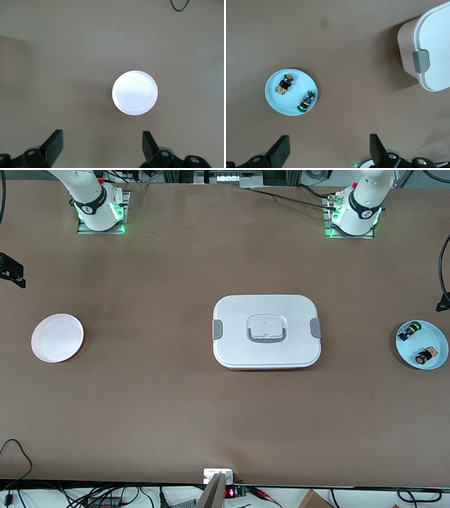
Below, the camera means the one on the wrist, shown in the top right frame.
**Which sits in front relative to the camera, the point at (241,66) or the point at (331,128)?**
The point at (241,66).

**Which sits closer to the camera, the point at (371,30) or the point at (285,128), in this frame?**
The point at (371,30).

**In this picture, how far from the camera is the point at (355,91) (metres)?**
0.544 m.

**Tell me the distance from the viewpoint to the plate at pixel (273,99). Give it in metres.**
0.512 m.

**What depth would a depth sensor at the camera report for the small jar at pixel (283,86) (metres)?**
0.472 m.

**Find the distance between the point at (250,31) and the camera. Give it in metres.**
0.431 m.

